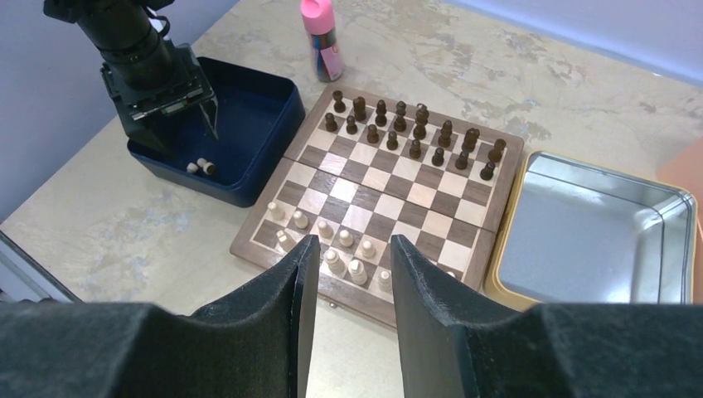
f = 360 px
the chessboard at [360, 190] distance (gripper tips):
309 millimeters
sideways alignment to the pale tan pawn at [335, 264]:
left 25 millimeters
